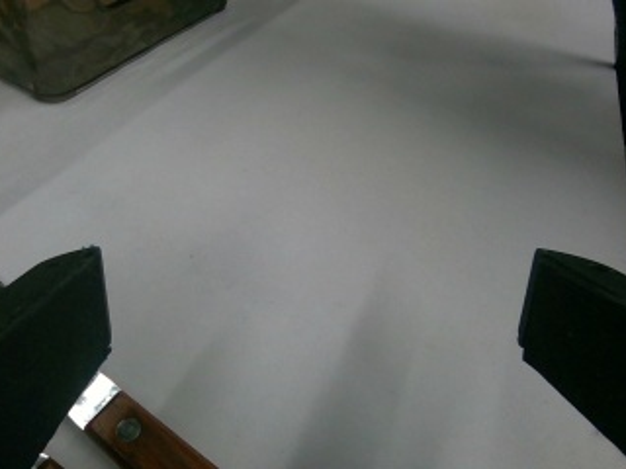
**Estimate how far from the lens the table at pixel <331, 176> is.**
19.5cm

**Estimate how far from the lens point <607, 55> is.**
36.0cm

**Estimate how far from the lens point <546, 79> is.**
31.0cm

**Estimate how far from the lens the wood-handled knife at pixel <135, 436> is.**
10.4cm

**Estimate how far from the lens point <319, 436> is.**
12.3cm

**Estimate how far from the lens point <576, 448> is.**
14.0cm

